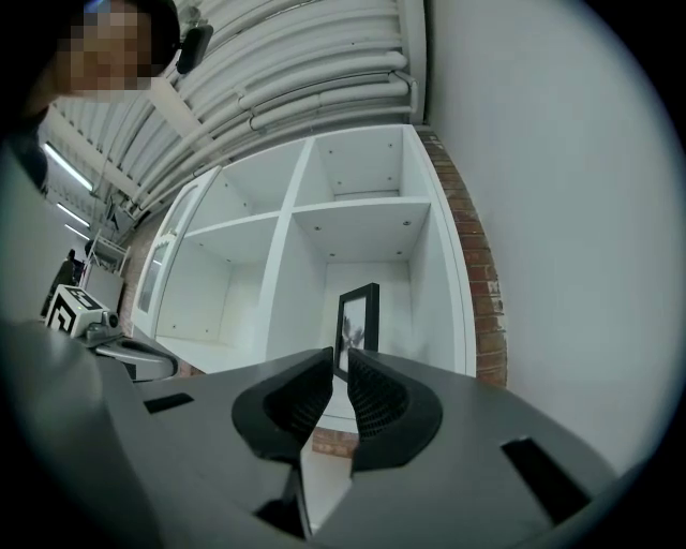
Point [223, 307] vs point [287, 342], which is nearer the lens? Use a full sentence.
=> Between point [223, 307] and point [287, 342], the one closer to the camera is point [287, 342].
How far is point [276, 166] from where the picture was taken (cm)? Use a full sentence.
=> The range from the camera to point [276, 166] is 50.9 centimeters.
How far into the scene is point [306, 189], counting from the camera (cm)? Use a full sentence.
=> Relative to the camera, point [306, 189] sits at a depth of 35.7 centimeters.
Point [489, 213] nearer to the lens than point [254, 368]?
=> Nope
